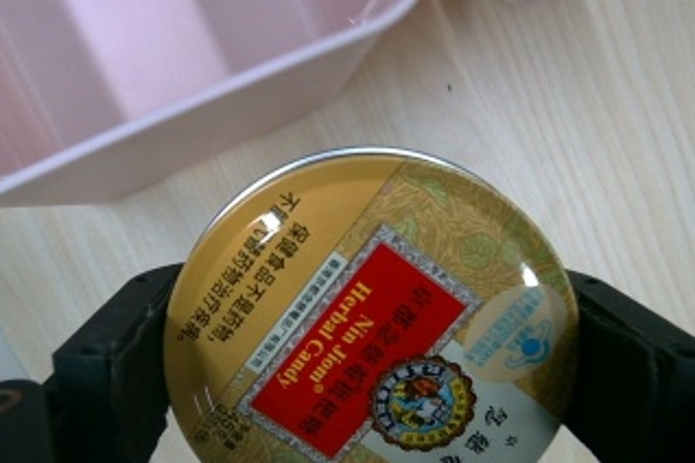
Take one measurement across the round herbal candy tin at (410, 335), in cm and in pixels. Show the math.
Physical size ≈ 6.0 cm
Endpoints: (167, 335), (573, 335)
Apparent size = 573 − 167 = 406 px
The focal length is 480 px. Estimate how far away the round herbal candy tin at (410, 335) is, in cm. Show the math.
Depth = focal length × physical size ÷ apparent size = 480 × 6.0 ÷ 406 = 7.1 cm
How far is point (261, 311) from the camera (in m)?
0.068
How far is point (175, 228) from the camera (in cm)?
23.9
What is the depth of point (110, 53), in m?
0.227
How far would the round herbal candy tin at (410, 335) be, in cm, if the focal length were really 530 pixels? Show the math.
Depth = focal length × physical size ÷ apparent size = 530 × 6.0 ÷ 406 = 7.8 cm
